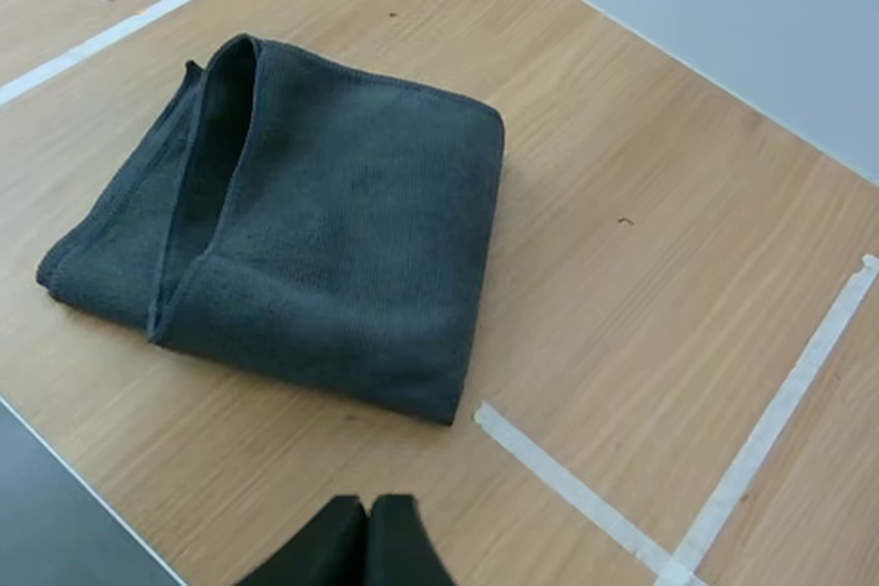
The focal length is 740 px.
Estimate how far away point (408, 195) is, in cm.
36.9
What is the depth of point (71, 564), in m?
0.955
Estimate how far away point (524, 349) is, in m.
0.382
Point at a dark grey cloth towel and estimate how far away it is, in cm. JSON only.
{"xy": [292, 229], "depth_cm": 35.5}
